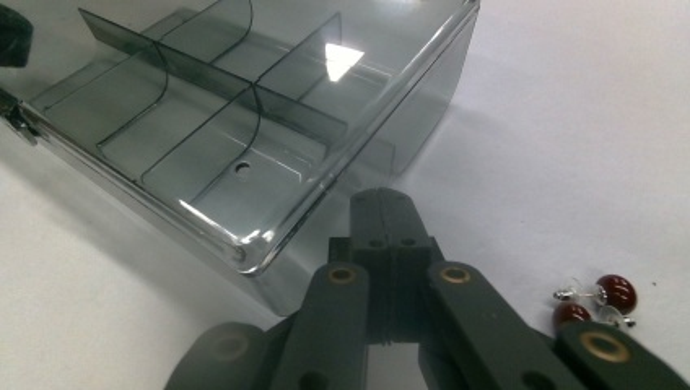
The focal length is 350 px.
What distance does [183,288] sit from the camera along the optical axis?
0.387 ft

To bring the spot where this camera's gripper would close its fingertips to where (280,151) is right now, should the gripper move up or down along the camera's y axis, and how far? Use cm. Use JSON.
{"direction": "up", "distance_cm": 2.6}

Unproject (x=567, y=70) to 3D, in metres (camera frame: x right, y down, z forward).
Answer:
(0.107, -0.060, 0.168)

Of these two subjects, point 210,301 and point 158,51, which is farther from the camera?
point 158,51

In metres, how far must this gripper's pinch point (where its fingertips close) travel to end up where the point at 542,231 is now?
0.06

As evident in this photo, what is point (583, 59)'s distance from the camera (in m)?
0.17

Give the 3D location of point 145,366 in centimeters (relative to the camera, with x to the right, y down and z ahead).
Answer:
(-6.0, 5.1, 10.5)

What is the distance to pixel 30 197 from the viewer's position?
0.14 metres

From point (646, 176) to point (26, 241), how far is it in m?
0.23

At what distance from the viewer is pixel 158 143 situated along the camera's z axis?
0.15 meters

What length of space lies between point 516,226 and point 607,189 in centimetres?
4.0

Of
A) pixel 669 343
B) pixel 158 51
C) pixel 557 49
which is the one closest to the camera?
pixel 669 343

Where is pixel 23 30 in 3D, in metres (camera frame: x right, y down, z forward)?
(-0.147, -0.076, 0.162)

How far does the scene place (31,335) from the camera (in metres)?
0.11

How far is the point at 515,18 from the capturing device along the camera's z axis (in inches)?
7.66

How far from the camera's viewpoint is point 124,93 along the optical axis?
17.3 cm

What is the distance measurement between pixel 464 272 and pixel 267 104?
0.10 meters

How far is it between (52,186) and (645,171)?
236mm

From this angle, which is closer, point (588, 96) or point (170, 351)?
point (170, 351)

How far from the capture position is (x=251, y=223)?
0.13 m

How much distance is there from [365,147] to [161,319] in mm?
85

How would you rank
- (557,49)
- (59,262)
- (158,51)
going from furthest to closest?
(557,49)
(158,51)
(59,262)

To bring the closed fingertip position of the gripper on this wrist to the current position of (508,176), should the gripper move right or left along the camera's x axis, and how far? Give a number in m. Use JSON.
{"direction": "right", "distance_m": 0.054}

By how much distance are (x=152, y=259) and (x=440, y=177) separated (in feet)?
0.36

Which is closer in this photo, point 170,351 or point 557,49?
point 170,351

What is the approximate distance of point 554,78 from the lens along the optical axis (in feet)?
0.54

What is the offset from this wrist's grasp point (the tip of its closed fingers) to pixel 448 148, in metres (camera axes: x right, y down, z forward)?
(0.034, -0.028, 0.033)
